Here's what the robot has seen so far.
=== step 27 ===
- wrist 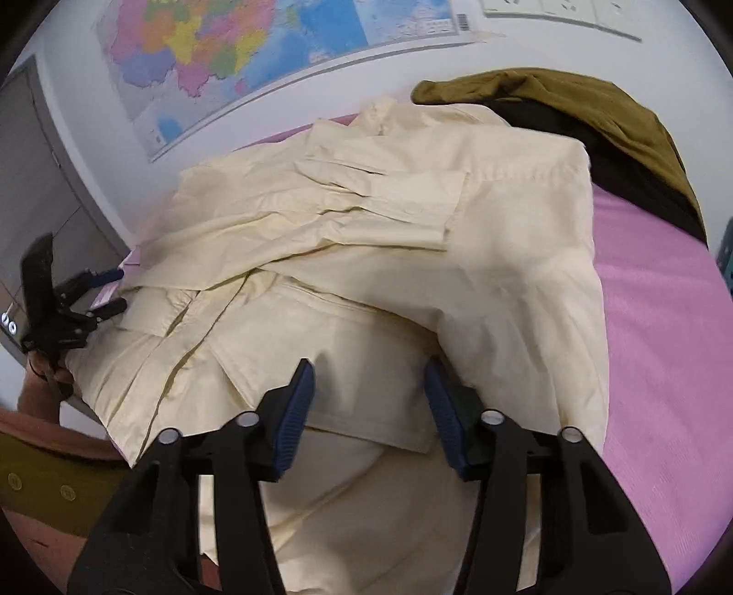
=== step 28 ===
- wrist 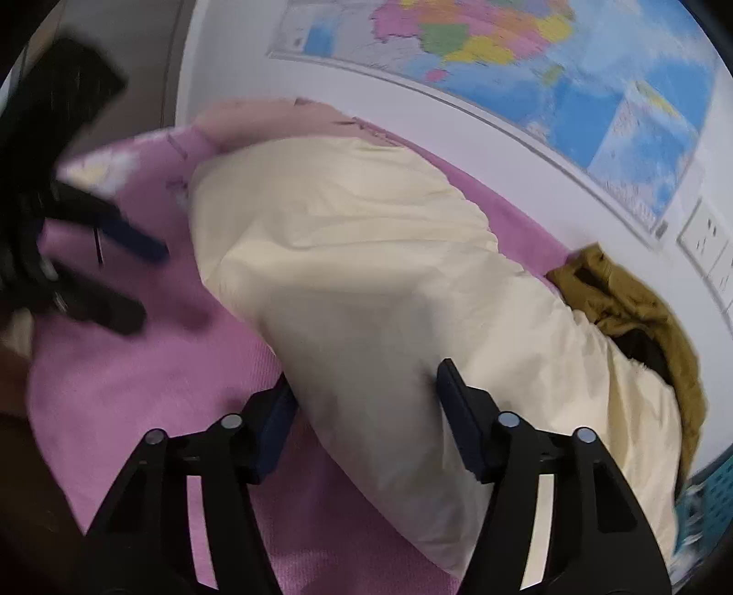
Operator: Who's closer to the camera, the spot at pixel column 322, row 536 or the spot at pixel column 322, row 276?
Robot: That would be the spot at pixel column 322, row 536.
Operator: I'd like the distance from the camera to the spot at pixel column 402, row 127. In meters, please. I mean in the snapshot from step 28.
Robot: It's about 0.430 meters away.
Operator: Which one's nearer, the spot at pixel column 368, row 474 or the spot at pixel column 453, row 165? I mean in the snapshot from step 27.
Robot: Should be the spot at pixel column 368, row 474.
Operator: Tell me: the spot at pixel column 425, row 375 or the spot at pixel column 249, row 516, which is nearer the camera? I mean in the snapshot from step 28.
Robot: Closer: the spot at pixel column 249, row 516
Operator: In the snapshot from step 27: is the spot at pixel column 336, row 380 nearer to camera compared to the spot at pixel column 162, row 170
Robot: yes
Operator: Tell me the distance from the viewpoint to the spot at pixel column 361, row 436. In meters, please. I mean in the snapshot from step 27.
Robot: It's about 0.099 meters away.
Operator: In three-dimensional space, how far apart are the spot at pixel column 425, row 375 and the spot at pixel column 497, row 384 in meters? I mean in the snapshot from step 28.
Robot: ~0.040 meters
